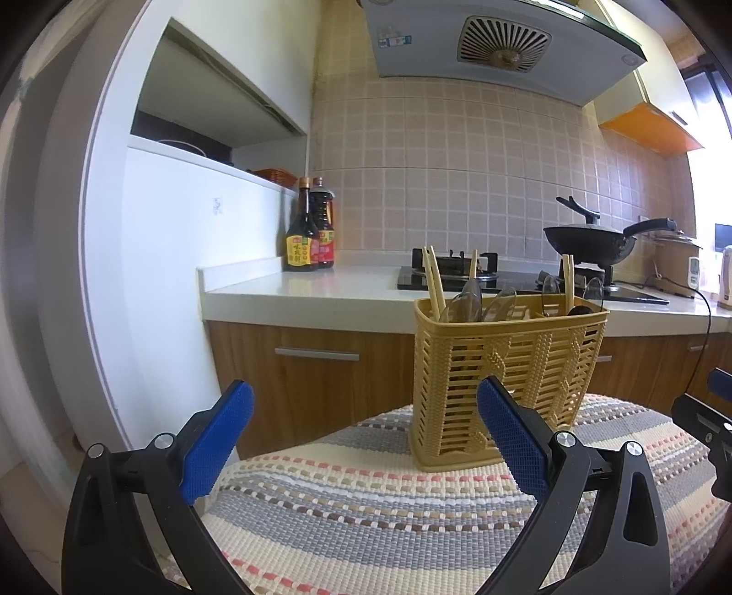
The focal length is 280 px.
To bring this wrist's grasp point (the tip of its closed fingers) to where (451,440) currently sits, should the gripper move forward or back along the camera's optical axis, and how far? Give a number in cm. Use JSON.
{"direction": "forward", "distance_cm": 8.2}

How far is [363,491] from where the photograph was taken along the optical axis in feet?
0.66

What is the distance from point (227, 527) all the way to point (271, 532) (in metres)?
0.04

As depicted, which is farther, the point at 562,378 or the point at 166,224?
the point at 166,224

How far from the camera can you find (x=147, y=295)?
1.048ft

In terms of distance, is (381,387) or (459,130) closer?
(381,387)

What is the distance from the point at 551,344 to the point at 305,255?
659 mm

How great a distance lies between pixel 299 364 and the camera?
0.46 meters

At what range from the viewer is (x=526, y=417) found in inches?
3.04

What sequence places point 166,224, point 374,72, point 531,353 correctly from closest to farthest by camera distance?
point 531,353 → point 166,224 → point 374,72

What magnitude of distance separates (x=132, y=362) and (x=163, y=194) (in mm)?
253

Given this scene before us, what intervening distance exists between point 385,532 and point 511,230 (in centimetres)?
99.6

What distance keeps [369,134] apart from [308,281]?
65.8 cm

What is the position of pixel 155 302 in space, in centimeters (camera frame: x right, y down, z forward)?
(-31.7, -0.3, 33.8)

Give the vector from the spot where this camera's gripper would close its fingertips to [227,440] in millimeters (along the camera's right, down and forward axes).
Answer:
(-50, 14, -47)

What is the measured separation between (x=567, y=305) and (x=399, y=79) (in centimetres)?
103.8

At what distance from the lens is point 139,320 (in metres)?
0.30

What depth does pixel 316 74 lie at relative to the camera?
0.85 m

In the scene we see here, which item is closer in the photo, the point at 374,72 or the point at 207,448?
the point at 207,448

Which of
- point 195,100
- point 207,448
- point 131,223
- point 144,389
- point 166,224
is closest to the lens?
point 207,448

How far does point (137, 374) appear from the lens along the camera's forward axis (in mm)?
295

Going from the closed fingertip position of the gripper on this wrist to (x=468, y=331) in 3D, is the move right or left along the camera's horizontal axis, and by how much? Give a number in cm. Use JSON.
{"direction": "right", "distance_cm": 7.0}

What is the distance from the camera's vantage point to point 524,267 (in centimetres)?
89.6

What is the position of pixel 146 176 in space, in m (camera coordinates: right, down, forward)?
(-0.317, -0.184, 0.281)

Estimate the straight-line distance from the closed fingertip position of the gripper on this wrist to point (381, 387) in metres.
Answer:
0.33

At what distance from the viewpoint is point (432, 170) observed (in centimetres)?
89.2

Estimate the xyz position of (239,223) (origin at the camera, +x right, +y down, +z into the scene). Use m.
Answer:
(-0.282, -0.181, 0.562)
